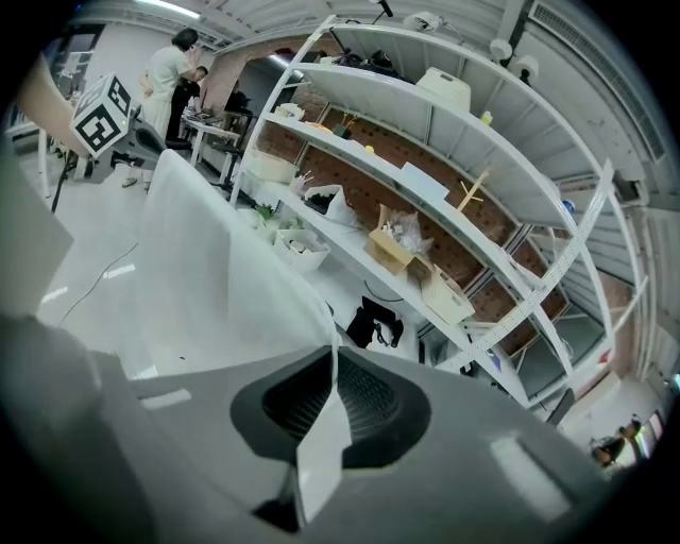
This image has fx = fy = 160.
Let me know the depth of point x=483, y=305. The depth is 109.6 cm.
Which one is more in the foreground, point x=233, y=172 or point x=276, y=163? Point x=276, y=163 is the nearer one.
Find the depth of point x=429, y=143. Estimated at 88.8 cm.
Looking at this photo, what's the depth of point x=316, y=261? It's 112.0 cm away.
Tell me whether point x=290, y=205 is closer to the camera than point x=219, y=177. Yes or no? yes
